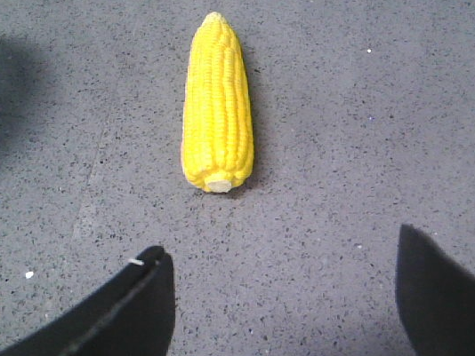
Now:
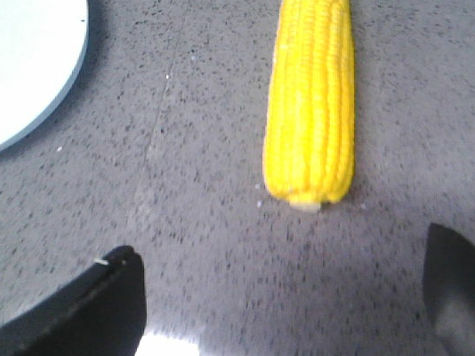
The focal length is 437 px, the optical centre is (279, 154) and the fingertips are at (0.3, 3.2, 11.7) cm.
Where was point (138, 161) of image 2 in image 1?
[81, 186]
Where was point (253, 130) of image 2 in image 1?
[177, 150]
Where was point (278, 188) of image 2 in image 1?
[194, 173]
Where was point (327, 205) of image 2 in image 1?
[241, 192]
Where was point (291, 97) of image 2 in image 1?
[197, 107]
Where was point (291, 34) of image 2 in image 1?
[195, 69]
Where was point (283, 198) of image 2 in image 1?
[200, 183]
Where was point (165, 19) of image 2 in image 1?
[102, 86]
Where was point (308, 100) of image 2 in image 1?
[210, 106]
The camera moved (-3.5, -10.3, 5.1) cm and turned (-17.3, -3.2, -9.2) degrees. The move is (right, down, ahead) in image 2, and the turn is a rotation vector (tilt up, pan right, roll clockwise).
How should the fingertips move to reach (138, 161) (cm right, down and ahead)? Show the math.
In image 1: (81, 186)
Lens distortion: small
Corrected for the turn = (81, 186) rotated by (17.3, 3.2, 9.2) degrees = (112, 23)
Disparity in y = 23 - 161 = -138 px
Pixels from centre = 23 - 154 = -131 px
Depth = (focal length × move down - pixels from centre × move ahead) / disparity = (437 × (-10.3) - (-131) × 5.1) / (-138) = (-4501.1 - (-668.1)) / (-138) = -3833 / (-138) = 27.8 cm
Right of the camera = (x - centre x) × depth / focal length = (138 - 279) × 27.8 / 437 = -9.0 cm
Down from the camera = (y - centre y) × depth / focal length = (161 - 154) × 27.8 / 437 = 0.4 cm
From the fingertips = (right, down, depth) - fingertips = (-9.0, 0.4, 27.8) - (0.3, 3.2, 11.7) = (-9.3, -2.8, 16.1) cm
Would closing now pinch that exact spot? no
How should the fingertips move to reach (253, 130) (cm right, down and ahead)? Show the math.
In image 1: (177, 150)
Lens distortion: small
Corrected for the turn = (177, 150) rotated by (17.3, 3.2, 9.2) degrees = (211, -1)
Disparity in y = -1 - 130 = -131 px
Pixels from centre = -1 - 154 = -155 px
Depth = (focal length × move down - pixels from centre × move ahead) / disparity = (437 × (-10.3) - (-155) × 5.1) / (-131) = (-4501.1 - (-790.5)) / (-131) = -3710.6 / (-131) = 28.3 cm
Right of the camera = (x - centre x) × depth / focal length = (253 - 279) × 28.3 / 437 = -1.7 cm
Down from the camera = (y - centre y) × depth / focal length = (130 - 154) × 28.3 / 437 = -1.6 cm
From the fingertips = (right, down, depth) - fingertips = (-1.7, -1.6, 28.3) - (0.3, 3.2, 11.7) = (-2.0, -4.8, 16.6) cm
Would closing now pinch that exact spot? no
